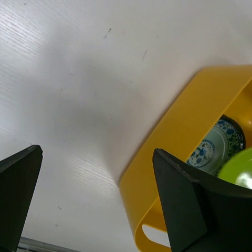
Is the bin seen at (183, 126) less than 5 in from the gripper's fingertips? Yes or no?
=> No.
